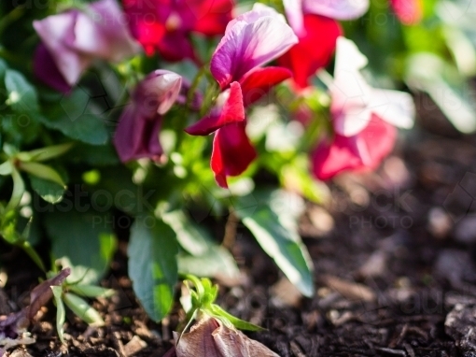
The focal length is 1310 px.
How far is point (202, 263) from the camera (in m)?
0.368
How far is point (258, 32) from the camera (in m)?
0.317
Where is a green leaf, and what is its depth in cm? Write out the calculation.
Position in the image: (279, 234)
Edge pixels: (257, 191), (312, 295)
Apparent span = sqrt((312 - 257)^2 + (295 - 191)^2) = 118 px
Physical span ≈ 3.3 cm
Distance = focal length * physical span / apparent span = 1310 * 3.3 / 118 = 36.6 cm
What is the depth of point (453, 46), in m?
0.451
